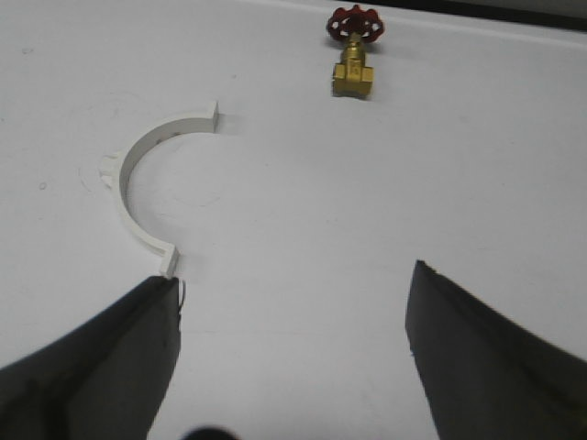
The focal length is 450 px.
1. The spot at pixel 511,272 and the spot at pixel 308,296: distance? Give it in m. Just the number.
0.158
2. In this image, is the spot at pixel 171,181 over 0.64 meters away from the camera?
No
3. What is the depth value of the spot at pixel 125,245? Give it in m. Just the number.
0.334
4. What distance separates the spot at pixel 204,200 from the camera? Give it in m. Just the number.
0.356
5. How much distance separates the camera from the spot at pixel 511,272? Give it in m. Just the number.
0.348
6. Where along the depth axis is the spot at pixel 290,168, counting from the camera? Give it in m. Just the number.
0.375
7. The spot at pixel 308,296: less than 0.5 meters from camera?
Yes
